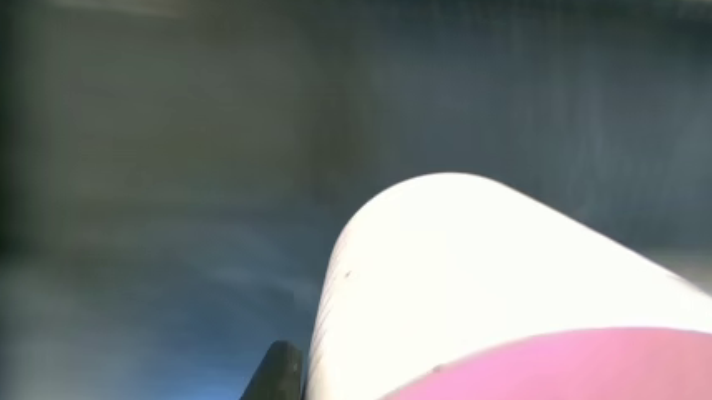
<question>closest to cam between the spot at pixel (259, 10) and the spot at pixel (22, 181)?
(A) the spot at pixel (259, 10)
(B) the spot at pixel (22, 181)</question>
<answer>B</answer>
